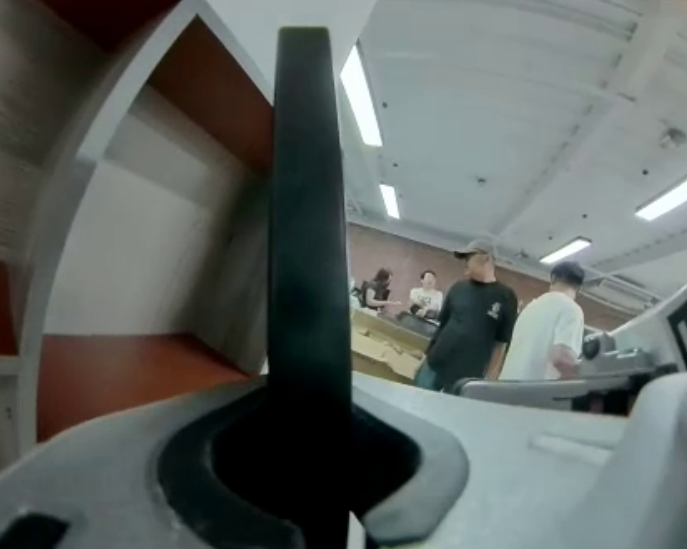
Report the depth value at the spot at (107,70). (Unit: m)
It's about 0.079 m away.
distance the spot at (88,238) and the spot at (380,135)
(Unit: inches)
Around 91.2 in, point to point.
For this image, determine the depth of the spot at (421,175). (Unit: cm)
It's 332.3 cm away.
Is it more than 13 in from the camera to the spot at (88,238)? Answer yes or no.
No
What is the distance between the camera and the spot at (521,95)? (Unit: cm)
The depth is 150.8 cm.
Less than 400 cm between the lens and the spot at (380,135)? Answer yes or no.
Yes
